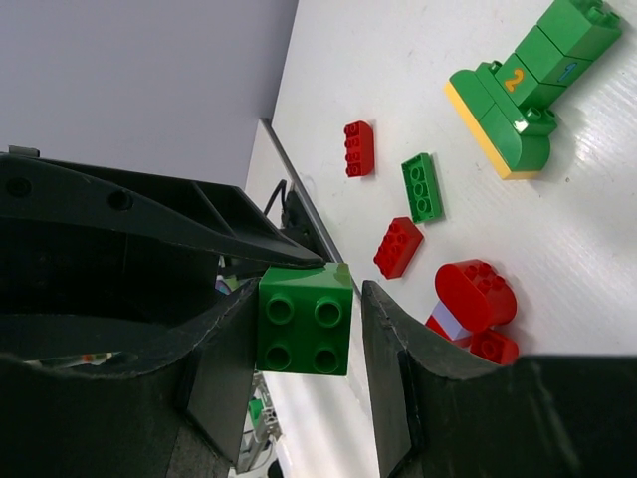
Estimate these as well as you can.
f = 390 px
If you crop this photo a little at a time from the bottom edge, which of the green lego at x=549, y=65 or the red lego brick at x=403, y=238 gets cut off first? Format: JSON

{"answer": "the red lego brick"}

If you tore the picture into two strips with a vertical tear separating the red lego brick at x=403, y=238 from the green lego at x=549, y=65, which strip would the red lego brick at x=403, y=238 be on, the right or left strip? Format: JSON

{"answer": "left"}

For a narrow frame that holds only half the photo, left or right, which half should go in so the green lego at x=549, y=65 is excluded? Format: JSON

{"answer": "left"}

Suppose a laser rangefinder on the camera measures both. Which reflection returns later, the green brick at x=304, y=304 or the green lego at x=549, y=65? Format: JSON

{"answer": "the green lego"}

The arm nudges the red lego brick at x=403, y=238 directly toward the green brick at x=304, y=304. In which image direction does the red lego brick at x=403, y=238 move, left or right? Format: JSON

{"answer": "left"}

